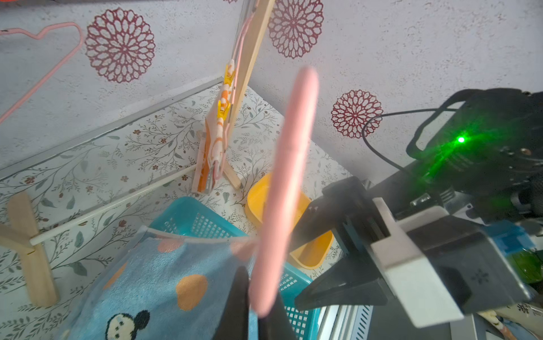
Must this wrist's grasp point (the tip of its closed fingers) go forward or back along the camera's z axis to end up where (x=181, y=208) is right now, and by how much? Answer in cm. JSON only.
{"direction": "forward", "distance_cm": 29.8}

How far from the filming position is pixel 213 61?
29.85 inches

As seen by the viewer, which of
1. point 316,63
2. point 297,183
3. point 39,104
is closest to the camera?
point 297,183

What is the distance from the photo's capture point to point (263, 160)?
63.3 centimetres

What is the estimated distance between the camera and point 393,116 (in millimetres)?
634

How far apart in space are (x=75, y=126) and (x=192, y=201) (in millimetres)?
390

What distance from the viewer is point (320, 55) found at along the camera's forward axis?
671 mm

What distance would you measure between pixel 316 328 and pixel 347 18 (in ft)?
2.483

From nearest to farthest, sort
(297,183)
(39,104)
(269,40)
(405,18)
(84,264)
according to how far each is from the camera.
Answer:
(297,183)
(84,264)
(39,104)
(405,18)
(269,40)

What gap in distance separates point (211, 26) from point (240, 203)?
1.870 feet

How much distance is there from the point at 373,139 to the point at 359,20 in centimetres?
36.7

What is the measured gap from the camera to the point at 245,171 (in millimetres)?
588

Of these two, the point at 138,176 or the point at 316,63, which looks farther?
the point at 316,63

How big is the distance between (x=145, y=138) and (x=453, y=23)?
2.774ft

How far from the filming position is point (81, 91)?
0.457m

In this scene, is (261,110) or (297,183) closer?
(297,183)

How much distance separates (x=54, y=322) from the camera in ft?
1.046

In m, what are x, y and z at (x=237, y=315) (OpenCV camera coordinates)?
(-0.007, 0.044, 0.061)

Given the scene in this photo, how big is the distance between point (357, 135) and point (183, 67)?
2.238 feet

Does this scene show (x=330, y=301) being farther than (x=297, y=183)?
Yes

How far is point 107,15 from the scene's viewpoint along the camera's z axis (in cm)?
41.0

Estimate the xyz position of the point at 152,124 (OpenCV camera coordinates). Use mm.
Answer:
(-324, -125, 584)

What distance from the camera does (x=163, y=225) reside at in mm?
373

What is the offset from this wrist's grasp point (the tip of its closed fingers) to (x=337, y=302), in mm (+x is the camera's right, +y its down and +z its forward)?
(71, 61, 74)

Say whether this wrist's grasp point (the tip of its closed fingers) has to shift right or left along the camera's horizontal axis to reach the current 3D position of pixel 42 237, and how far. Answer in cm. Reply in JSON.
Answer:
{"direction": "left", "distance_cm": 40.5}

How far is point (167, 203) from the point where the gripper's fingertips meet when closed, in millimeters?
442

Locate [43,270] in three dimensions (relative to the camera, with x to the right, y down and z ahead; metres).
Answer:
(-0.384, 0.171, 0.338)
